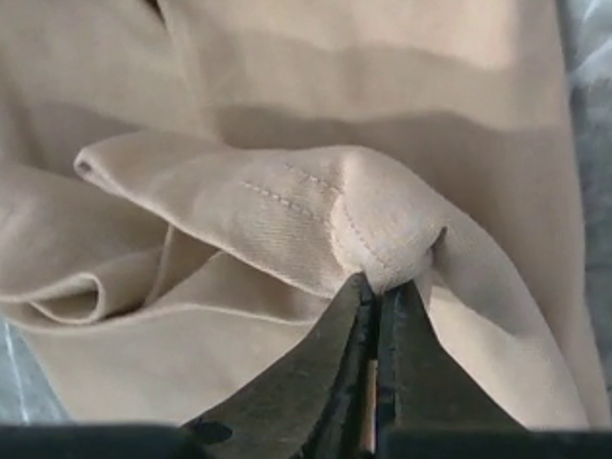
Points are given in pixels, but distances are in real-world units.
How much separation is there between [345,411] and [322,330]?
0.029m

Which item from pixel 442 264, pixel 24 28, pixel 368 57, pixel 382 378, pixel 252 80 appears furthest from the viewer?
pixel 24 28

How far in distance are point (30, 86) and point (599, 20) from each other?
0.190m

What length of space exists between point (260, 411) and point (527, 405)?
0.100 m

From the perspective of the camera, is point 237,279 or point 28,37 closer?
point 237,279

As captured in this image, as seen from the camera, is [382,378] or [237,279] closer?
[382,378]

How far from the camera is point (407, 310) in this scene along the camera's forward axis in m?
0.120

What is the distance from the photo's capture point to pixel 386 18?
0.550ft

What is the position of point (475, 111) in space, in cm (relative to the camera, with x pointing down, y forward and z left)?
(-2.6, 16.5, -3.7)

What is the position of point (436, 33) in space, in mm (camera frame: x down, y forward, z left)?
(-43, 162, -28)

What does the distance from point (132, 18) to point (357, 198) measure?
9.8cm

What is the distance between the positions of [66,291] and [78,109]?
7.6cm

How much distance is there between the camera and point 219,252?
19.2 centimetres

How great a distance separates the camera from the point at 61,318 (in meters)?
0.207

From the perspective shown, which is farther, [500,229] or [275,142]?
[275,142]

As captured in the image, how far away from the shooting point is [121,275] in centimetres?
19.5

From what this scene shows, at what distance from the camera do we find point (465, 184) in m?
0.175

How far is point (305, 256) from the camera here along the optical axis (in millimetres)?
163

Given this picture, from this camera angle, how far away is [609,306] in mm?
179

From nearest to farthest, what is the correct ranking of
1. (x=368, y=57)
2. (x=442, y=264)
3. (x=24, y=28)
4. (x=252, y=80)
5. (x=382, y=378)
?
(x=382, y=378) → (x=442, y=264) → (x=368, y=57) → (x=252, y=80) → (x=24, y=28)

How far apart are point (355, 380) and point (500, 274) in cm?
7.2

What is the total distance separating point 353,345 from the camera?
106mm

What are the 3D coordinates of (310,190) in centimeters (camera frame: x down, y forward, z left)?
(-0.8, 16.1, -0.1)
